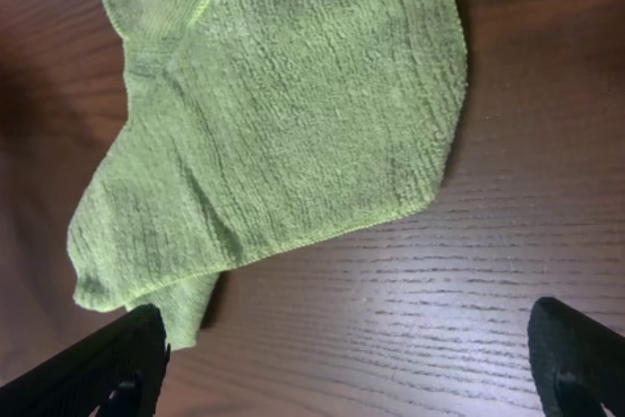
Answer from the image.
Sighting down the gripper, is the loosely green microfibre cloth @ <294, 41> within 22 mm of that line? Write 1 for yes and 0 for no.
0

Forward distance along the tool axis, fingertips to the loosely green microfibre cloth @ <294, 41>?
Looks like 131 mm.

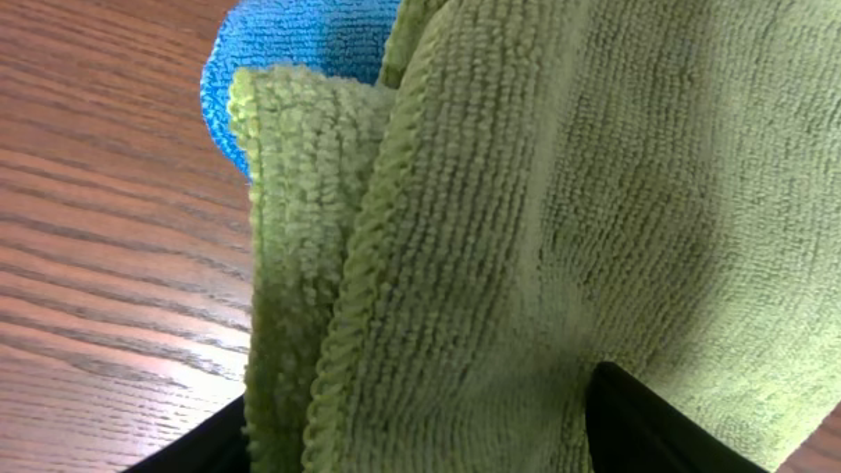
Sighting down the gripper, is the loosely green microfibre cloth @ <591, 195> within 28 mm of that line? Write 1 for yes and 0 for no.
0

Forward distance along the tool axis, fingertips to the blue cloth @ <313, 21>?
Looks like 38 mm.

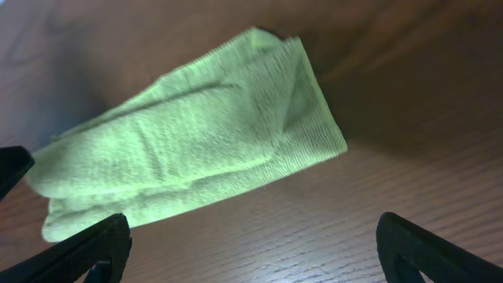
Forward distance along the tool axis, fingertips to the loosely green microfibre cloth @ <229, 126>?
Looks like 123 mm.

